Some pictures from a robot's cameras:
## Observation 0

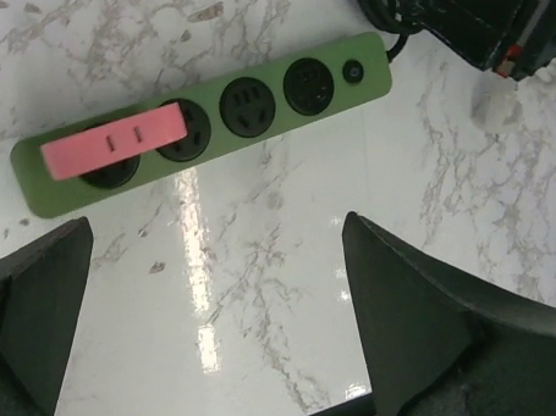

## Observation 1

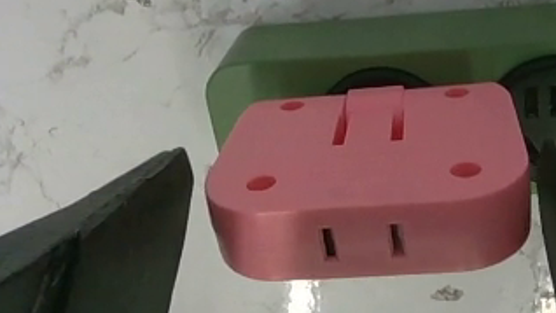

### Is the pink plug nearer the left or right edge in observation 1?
right

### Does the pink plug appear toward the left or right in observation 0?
left

